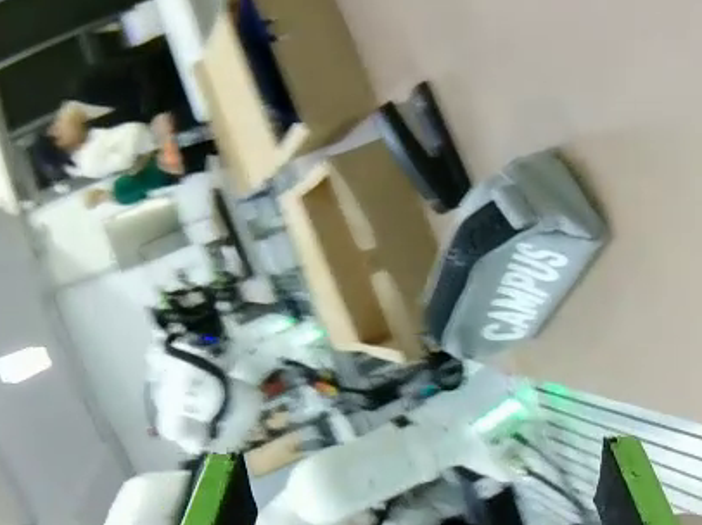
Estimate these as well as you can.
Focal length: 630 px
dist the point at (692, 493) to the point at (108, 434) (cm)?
Approximately 622.7 cm
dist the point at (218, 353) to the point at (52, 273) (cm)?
Approximately 577.4 cm
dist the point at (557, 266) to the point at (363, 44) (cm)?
Approximately 35.3 cm
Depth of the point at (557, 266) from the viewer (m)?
Approximately 0.428 m
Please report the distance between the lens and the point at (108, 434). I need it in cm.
Approximately 593.7 cm
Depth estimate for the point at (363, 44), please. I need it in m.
Approximately 0.652 m
